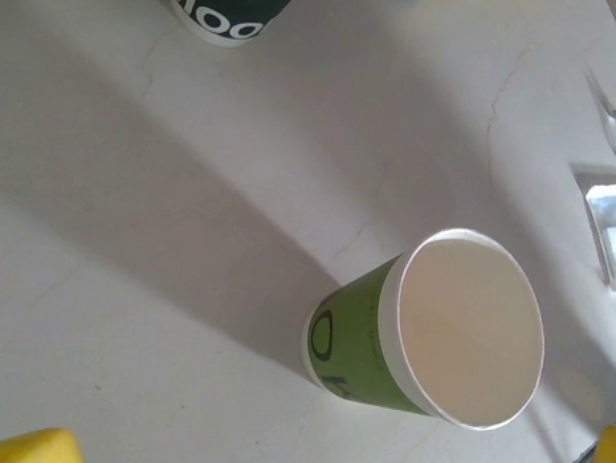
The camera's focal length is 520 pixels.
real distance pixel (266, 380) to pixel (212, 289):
6 cm
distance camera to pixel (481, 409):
22 cm
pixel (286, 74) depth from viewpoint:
35 cm
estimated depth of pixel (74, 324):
25 cm
